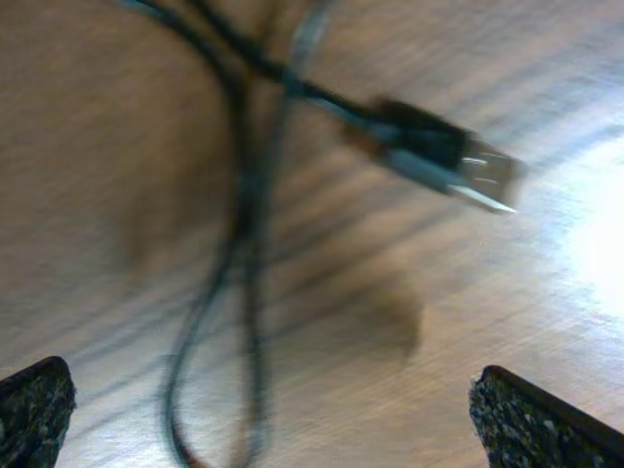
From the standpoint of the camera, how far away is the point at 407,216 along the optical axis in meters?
0.103

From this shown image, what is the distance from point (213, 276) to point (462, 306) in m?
0.064

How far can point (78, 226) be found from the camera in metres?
0.103

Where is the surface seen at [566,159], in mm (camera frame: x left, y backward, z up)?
(-57, -98, 17)

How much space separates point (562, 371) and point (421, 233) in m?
0.057

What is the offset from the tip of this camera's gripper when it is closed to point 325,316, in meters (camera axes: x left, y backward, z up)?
(-0.011, -0.016, 0.012)

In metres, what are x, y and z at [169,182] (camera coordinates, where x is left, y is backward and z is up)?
(0.034, -0.099, 0.012)

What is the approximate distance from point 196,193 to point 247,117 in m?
0.022

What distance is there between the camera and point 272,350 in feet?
0.376

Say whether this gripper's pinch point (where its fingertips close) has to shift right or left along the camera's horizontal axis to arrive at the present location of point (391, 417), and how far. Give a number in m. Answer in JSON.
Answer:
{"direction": "right", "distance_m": 0.030}

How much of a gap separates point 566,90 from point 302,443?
114 millimetres

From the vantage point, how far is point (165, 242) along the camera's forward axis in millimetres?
104

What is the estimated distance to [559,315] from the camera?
11.2cm

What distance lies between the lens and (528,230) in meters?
0.104

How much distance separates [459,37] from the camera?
9.0cm

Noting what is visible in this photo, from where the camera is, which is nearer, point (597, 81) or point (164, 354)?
point (597, 81)

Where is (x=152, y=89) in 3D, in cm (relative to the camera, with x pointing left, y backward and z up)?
(3.6, -9.2, 3.2)

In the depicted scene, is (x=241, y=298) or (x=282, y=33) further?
(x=241, y=298)

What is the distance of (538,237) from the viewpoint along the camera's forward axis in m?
0.105

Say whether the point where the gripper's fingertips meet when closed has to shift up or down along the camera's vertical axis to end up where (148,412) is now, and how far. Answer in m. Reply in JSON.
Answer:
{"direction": "down", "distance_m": 0.019}

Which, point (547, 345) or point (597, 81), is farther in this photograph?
point (547, 345)

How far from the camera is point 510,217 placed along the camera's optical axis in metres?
0.103

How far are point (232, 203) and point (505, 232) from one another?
6.6 centimetres

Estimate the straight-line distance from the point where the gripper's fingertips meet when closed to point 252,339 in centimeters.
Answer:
2.1

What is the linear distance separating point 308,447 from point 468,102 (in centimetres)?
10.4
